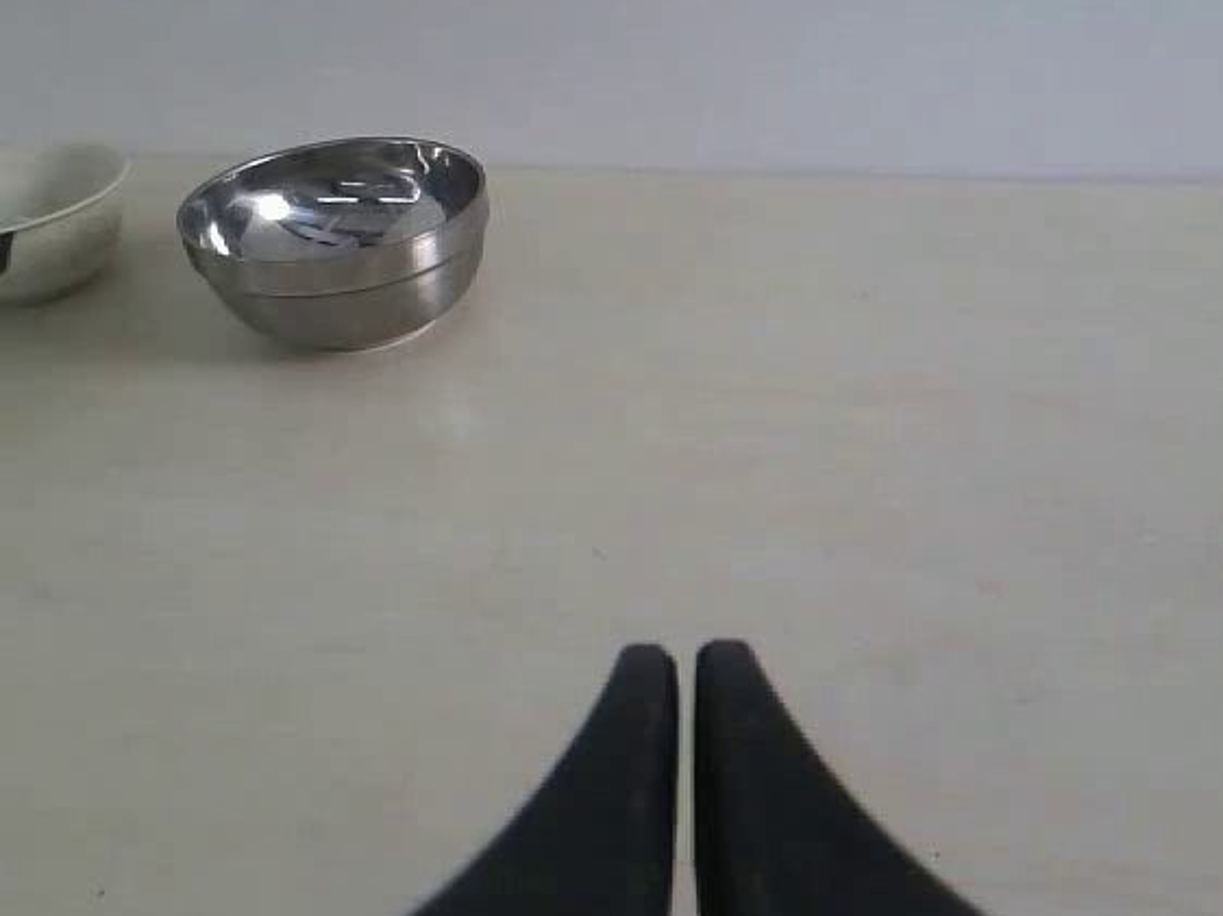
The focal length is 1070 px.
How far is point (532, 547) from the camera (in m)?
0.394
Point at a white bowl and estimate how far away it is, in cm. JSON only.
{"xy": [55, 238], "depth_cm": 55.0}
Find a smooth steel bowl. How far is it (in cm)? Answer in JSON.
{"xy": [292, 238], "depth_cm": 53.0}
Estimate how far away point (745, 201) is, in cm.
63.9
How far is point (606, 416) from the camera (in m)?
0.460
